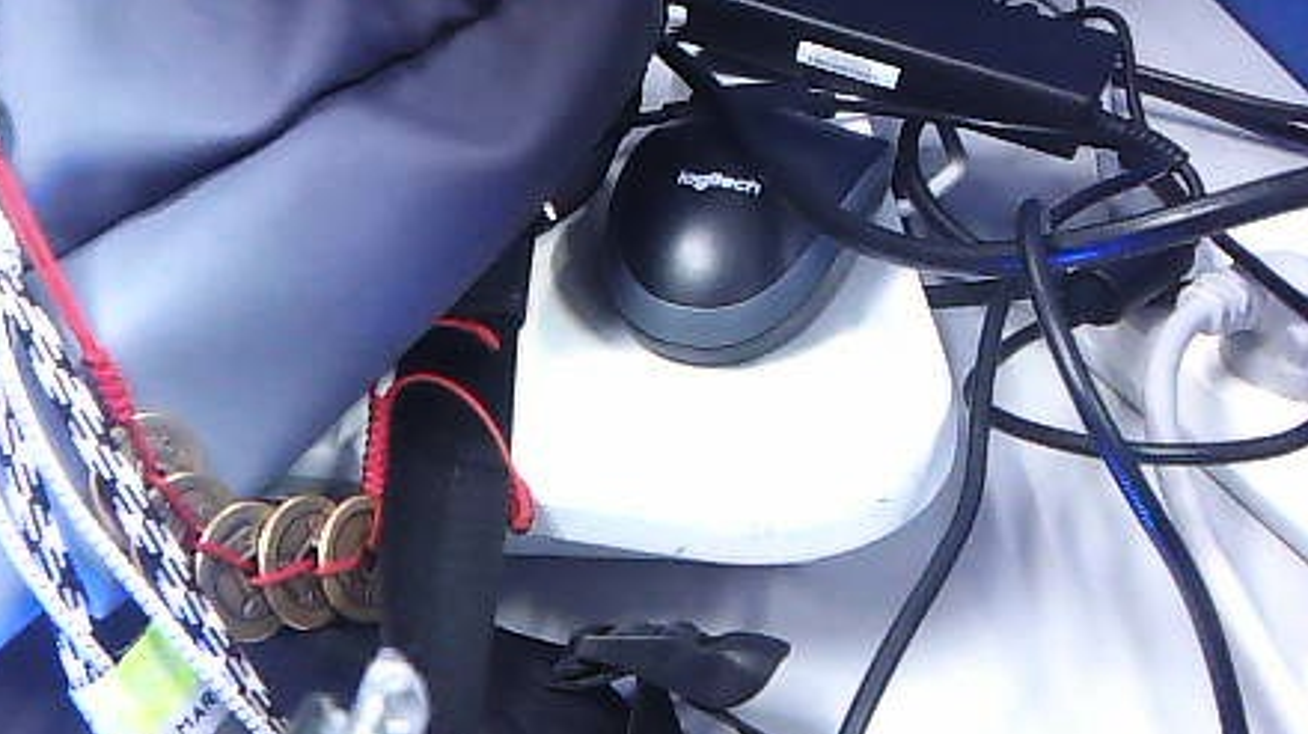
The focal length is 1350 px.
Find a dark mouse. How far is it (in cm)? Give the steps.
Location: (714, 268)
Opposite edges: (626, 166), (824, 276)
Span in the image = sqrt((824 - 626)^2 + (276 - 166)^2) = 227 px
Real span: about 5.5 cm
Depth = focal length * real span / span in the image = 1350 * 5.5 / 227 = 32.7 cm
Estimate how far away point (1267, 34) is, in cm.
61.1
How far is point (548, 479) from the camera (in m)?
0.283
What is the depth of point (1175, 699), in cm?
27.6
